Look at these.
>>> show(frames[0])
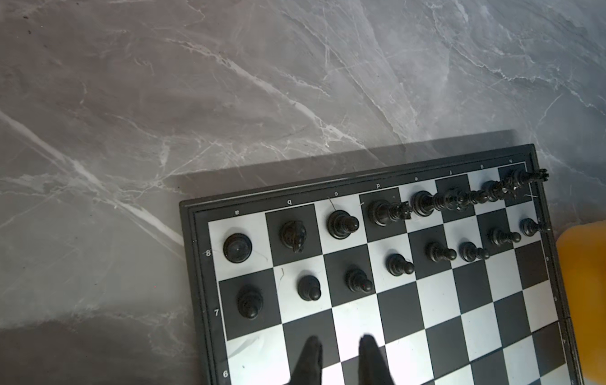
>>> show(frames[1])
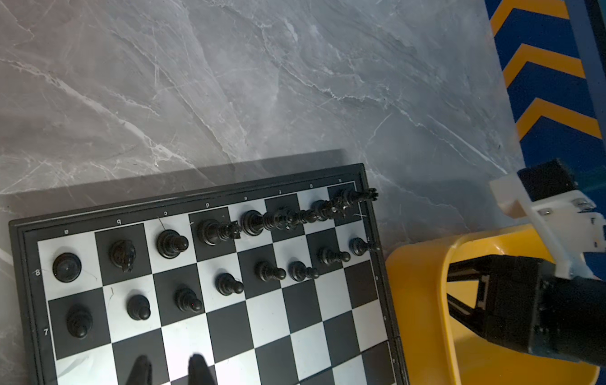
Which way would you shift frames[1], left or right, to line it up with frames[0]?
right
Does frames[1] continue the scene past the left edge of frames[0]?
no
